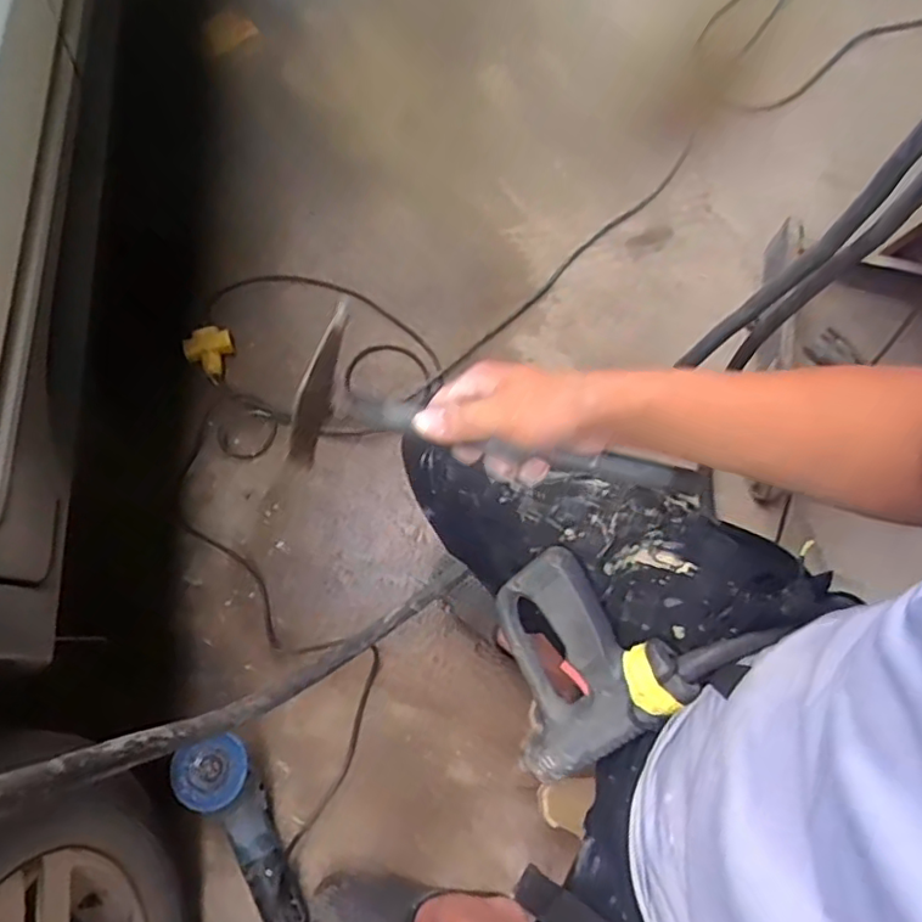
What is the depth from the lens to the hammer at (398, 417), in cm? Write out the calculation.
Edge pixels: (331, 323), (703, 498)
Physical size across the line of sight ~ 29.1 cm
Size in the image = sqrt((703 - 331)**2 + (498 - 323)**2) = 411 px
Focal length ~ 700 px
Depth = focal length * physical size / size in the image = 700 * 29.1 / 411 = 49.6 cm
